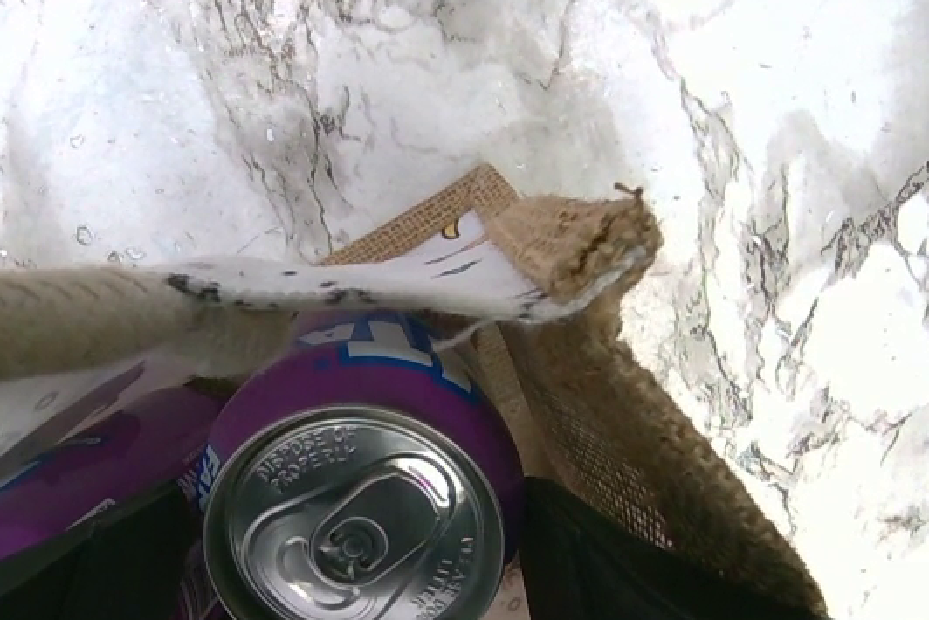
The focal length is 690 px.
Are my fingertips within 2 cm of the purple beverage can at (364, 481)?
no

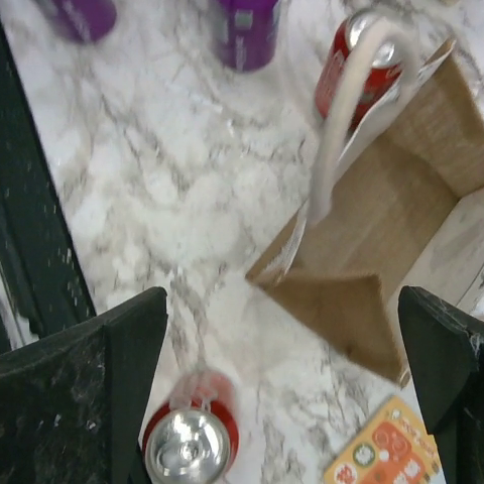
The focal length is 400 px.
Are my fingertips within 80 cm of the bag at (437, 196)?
yes

